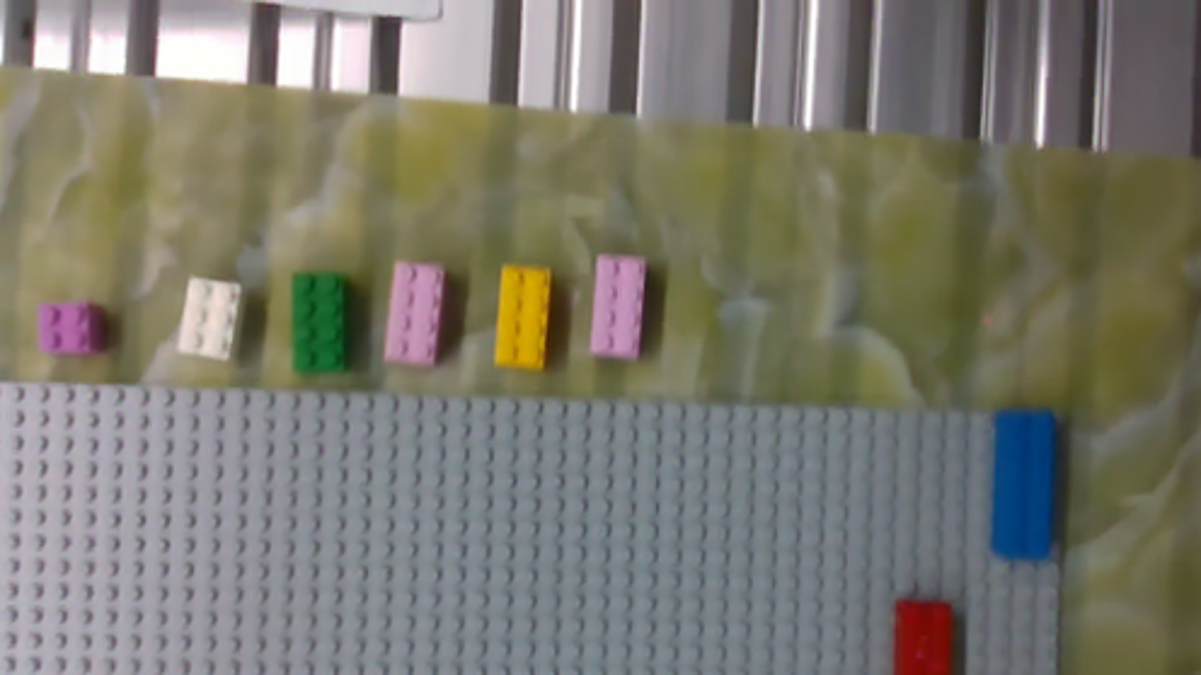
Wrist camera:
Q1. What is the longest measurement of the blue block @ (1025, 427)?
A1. I'd say 4.8cm.

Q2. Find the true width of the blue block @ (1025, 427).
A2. Maybe 1.9cm.

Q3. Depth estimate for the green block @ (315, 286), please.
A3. I'd say 35.3cm.

